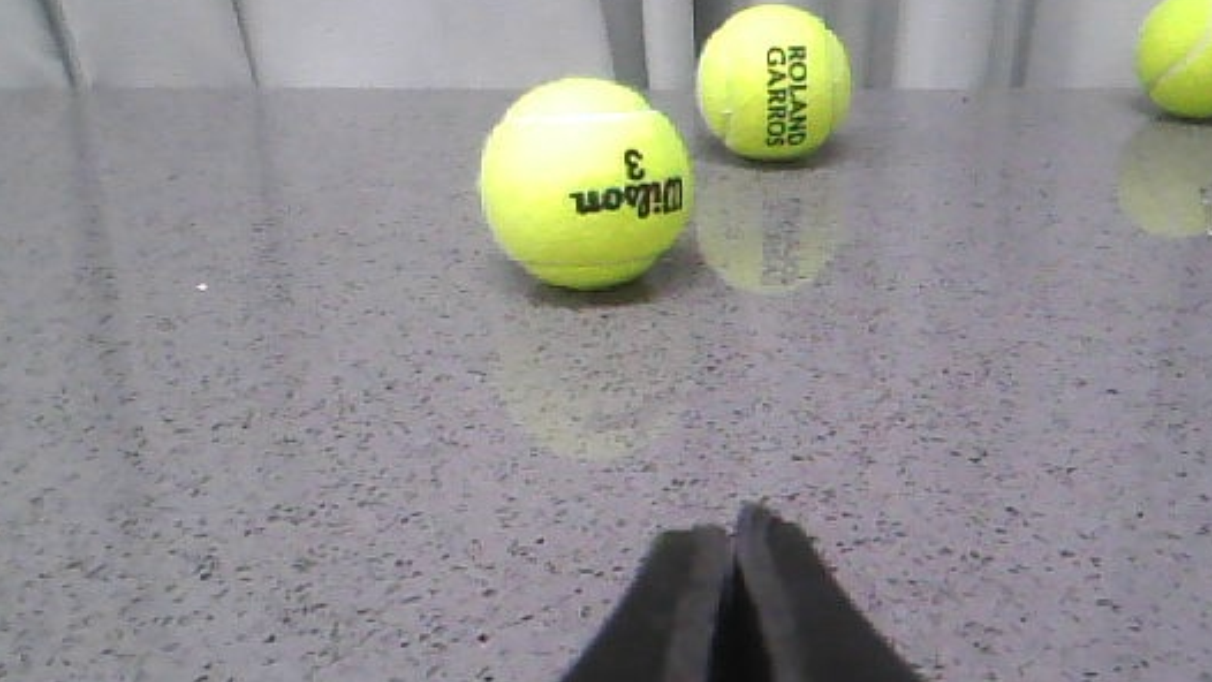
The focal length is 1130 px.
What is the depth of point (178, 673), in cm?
21.7
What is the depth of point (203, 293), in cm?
37.6
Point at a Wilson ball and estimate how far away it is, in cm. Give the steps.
Location: (588, 185)
Edge pixels: (480, 184), (692, 184)
Size in the image = 692 − 480 = 212 px
Physical size ≈ 6.7 cm
Distance = focal length × physical size ÷ size in the image = 1130 × 6.7 ÷ 212 = 35.7 cm
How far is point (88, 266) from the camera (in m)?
0.397
